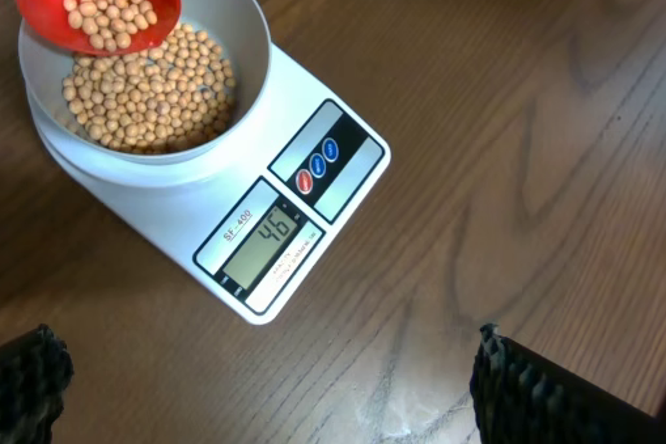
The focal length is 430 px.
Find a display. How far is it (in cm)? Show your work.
Pixel: (275, 228)
Opposite edges: (234, 280), (286, 215)
Span in the image = sqrt((286 - 234)^2 + (280 - 215)^2) = 83 px
Real span ≈ 5.2 cm
Distance = focal length * real span / span in the image = 430 * 5.2 / 83 = 26.9 cm
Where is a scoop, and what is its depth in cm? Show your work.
Pixel: (37, 3)
Opposite edges: (21, 13), (179, 13)
Span in the image = 179 - 21 = 158 px
Real span ≈ 6.7 cm
Distance = focal length * real span / span in the image = 430 * 6.7 / 158 = 18.2 cm
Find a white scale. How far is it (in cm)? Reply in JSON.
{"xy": [242, 210], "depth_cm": 26.1}
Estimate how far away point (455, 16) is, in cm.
35.3
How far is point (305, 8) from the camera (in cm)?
32.9
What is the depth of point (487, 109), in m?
0.336
